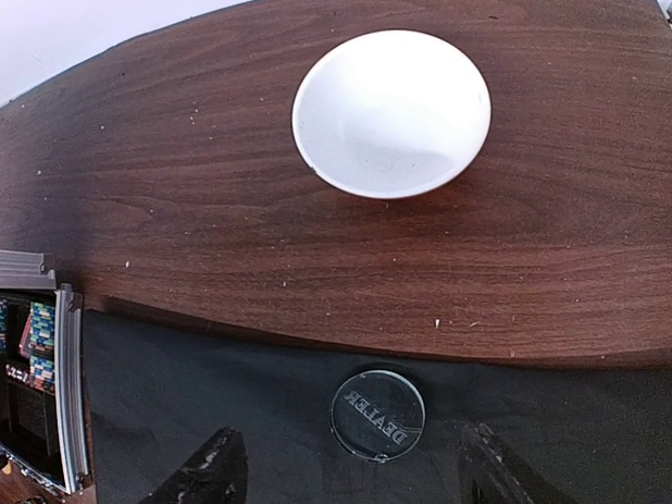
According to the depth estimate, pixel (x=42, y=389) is 10.2 inches from the camera.
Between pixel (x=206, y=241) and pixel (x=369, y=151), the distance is 5.6 inches.
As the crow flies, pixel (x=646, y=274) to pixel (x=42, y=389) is 20.1 inches.
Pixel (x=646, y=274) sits 7.5 inches from the camera.
